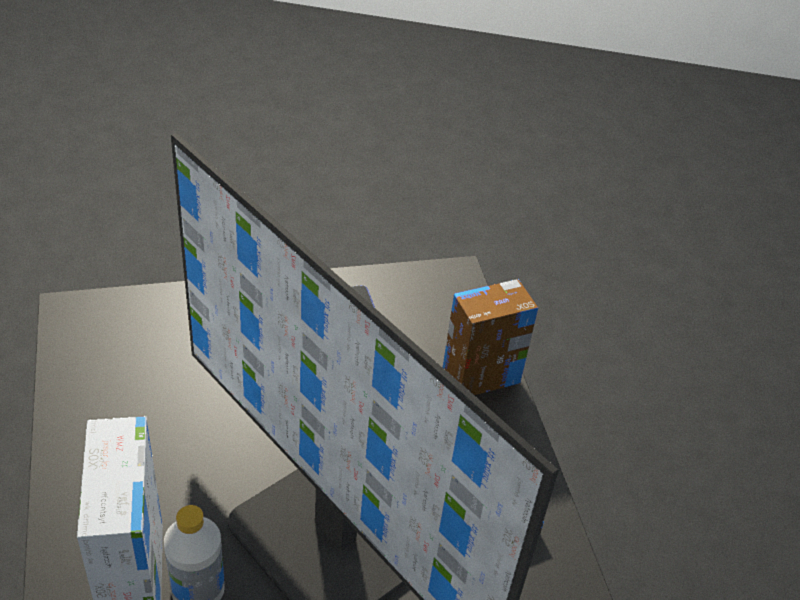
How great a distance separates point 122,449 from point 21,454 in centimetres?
128.0

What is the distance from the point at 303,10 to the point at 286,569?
290.6cm

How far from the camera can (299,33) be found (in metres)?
3.67

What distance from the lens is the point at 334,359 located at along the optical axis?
3.460ft

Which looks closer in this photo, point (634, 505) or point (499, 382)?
point (499, 382)

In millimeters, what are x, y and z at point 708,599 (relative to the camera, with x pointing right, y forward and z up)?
(647, 2138, -628)

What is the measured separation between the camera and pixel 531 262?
9.411 ft

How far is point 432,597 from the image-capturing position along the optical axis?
3.660 feet

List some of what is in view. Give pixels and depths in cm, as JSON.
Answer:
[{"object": "monitor", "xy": [349, 421], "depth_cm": 108.9}]

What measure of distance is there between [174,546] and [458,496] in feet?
1.22

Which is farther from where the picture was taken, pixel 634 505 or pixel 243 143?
pixel 243 143

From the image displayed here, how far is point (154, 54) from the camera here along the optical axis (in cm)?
349.9

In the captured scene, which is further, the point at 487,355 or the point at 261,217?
the point at 487,355

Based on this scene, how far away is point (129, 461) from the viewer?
111.0cm

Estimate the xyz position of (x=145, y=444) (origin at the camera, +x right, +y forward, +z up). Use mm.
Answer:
(-282, 1130, -160)

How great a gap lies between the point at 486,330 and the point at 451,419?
500 millimetres

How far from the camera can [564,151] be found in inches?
128.76

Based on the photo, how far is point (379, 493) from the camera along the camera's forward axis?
3.634ft
